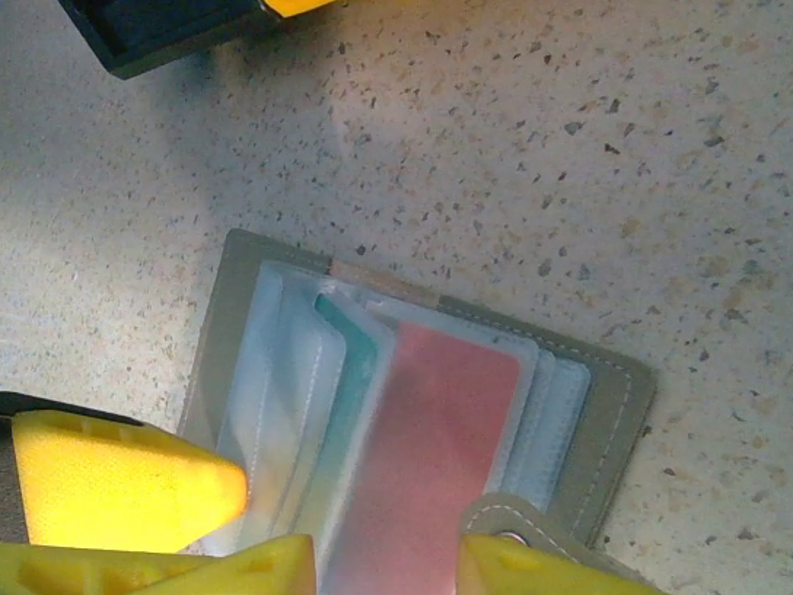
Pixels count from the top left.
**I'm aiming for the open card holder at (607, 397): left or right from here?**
right

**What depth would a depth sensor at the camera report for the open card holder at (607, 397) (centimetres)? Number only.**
12.2

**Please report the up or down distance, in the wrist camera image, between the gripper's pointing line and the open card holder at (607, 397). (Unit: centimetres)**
up 0.9

